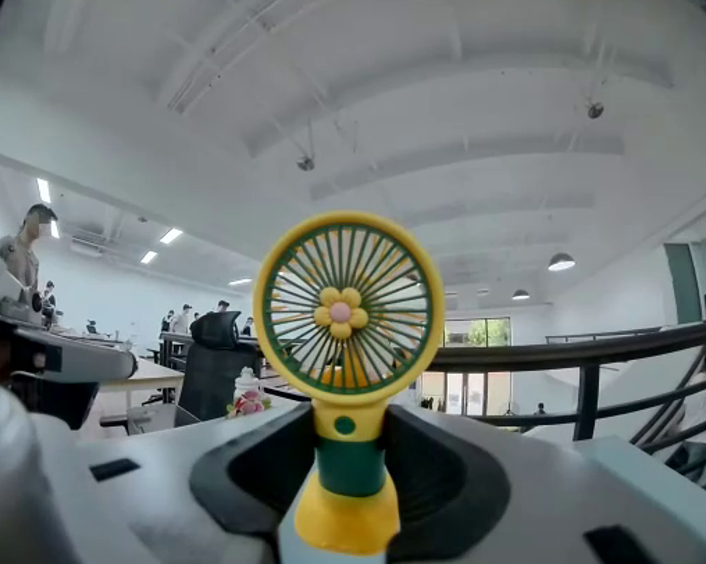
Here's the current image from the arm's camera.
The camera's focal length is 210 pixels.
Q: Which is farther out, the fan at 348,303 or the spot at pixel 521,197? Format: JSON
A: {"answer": "spot at pixel 521,197"}
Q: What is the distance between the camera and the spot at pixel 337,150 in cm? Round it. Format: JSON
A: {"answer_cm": 278}
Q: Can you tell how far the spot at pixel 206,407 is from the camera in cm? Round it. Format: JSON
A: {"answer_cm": 71}
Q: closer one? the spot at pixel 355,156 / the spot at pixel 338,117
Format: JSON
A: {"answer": "spot at pixel 338,117"}
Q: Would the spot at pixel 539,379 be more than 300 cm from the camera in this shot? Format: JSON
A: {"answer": true}
